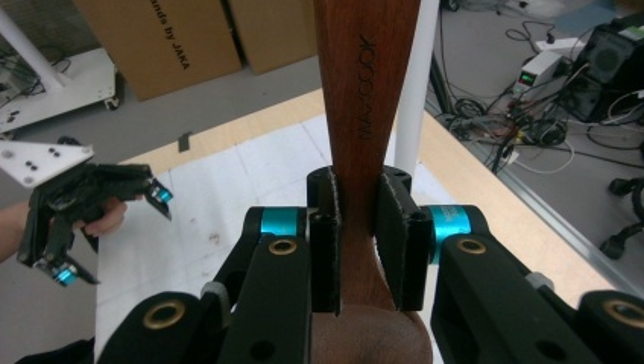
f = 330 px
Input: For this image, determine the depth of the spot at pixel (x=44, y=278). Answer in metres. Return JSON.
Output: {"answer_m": 1.2}
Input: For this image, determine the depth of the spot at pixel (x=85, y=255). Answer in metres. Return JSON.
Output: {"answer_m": 1.3}
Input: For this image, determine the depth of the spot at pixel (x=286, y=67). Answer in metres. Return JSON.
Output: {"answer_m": 1.9}
